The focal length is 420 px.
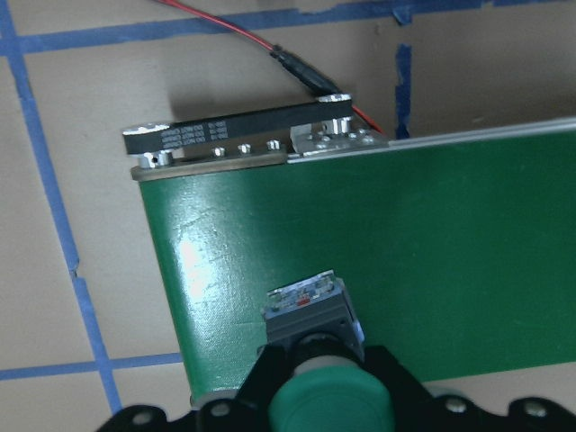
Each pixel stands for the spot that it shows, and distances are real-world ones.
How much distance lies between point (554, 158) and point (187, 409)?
1.071ft

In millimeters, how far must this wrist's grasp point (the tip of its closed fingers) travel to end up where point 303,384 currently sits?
44

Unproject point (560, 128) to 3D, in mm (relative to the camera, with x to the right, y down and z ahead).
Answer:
(138, -46, 213)

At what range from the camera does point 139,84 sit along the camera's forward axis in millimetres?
264

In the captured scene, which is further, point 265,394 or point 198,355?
point 198,355

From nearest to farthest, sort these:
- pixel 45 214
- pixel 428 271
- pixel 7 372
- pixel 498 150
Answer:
1. pixel 498 150
2. pixel 428 271
3. pixel 45 214
4. pixel 7 372

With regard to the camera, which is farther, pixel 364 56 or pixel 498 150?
pixel 364 56

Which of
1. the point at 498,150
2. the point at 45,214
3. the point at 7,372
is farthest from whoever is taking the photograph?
the point at 7,372

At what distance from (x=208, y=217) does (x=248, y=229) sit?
2.2cm

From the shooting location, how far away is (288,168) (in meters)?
0.214

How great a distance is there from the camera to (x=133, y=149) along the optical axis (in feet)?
0.688

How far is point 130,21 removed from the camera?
252 millimetres

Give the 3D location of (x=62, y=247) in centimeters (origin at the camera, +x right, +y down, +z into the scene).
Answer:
(-16.4, 2.2, 30.0)

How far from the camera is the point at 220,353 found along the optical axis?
248mm

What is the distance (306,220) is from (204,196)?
5.5 centimetres

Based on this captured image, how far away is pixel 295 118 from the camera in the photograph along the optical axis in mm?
228

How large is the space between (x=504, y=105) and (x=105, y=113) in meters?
0.262

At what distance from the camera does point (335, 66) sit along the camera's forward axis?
26.6 cm

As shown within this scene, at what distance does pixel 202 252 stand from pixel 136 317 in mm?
131

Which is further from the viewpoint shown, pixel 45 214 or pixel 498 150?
pixel 45 214

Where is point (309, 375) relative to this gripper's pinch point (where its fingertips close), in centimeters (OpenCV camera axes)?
(-0.7, -1.2, -3.9)

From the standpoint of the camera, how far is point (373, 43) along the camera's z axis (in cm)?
26.2

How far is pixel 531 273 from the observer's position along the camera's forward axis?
240mm

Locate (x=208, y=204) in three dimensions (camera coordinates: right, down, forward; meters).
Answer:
(-0.043, -0.007, 0.218)

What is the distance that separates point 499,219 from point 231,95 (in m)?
0.176

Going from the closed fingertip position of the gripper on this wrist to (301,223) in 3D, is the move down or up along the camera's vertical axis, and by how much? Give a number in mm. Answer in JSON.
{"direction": "up", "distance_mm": 54}

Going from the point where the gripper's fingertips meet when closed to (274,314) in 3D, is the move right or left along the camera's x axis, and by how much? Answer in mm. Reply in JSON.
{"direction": "left", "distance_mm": 19}
